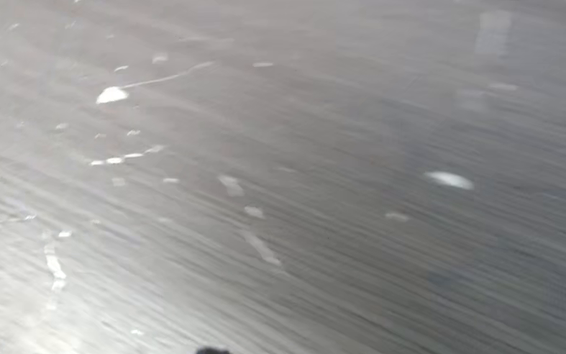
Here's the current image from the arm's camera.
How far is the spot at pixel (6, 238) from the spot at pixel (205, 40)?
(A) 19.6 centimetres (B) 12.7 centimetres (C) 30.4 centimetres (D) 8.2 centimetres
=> (B)
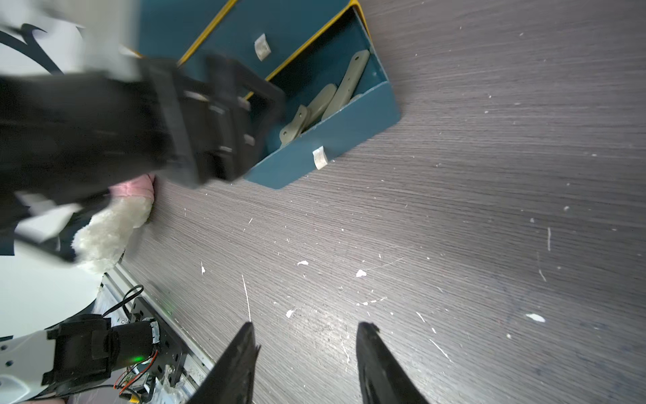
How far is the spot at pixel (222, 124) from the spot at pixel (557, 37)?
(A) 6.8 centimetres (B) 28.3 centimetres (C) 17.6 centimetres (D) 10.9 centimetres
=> (B)
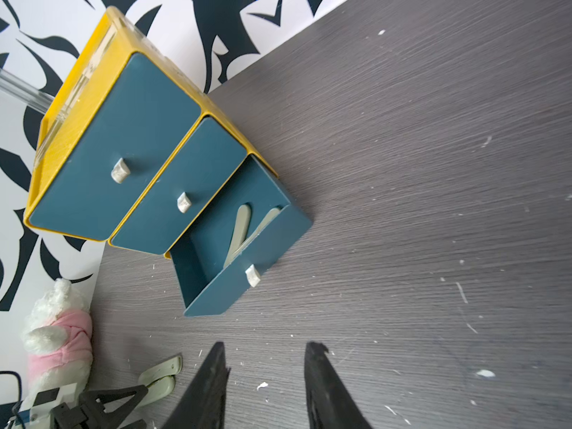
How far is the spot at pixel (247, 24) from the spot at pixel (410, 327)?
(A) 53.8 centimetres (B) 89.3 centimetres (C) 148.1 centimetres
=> (A)
